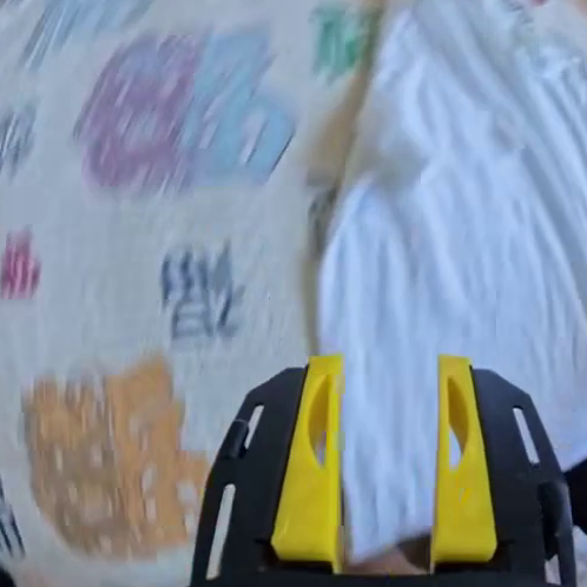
depth of the point at (x=541, y=233)
about 286 millimetres

closest to cam between the point at (x=525, y=242) and the point at (x=191, y=85)?
the point at (x=191, y=85)

Looking at this photo, is the point at (x=560, y=381) or the point at (x=232, y=158) farther from where the picture was taken?
the point at (x=560, y=381)

Quick one: depth of the point at (x=395, y=92)?
about 261 millimetres

Depth estimate for the point at (x=317, y=322), please.
about 249 millimetres

